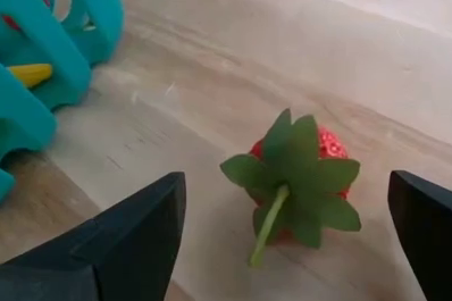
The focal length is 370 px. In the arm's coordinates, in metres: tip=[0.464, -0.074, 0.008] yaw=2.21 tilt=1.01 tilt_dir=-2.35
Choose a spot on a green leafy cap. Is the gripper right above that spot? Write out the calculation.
Green leafy cap: pixel (292, 185)
Going straight down, the gripper lands at: (293, 186)
Gap right in the image ≈ 0.001 m
Gap up in the image ≈ -0.005 m
Image right, in the arm's axes = (cos(yaw), sin(yaw)) = (cos(2.21), sin(2.21)) = (-0.597, 0.803)
Image up, in the arm's axes = (-sin(yaw), cos(yaw)) = (-0.803, -0.597)
Move = gap right * image right + gap up * image up = 0.001 * (-0.597, 0.803) + (-0.005) * (-0.803, -0.597) = (0.003, 0.004) m
New position = tip + move = (0.464, -0.074) + (0.003, 0.004) = (0.467, -0.070) m
Length of the move = sqrt(0.003^2 + 0.004^2) = 0.005 m
Lined up (within 0.02 m)? 0.005 < 0.02, so yes
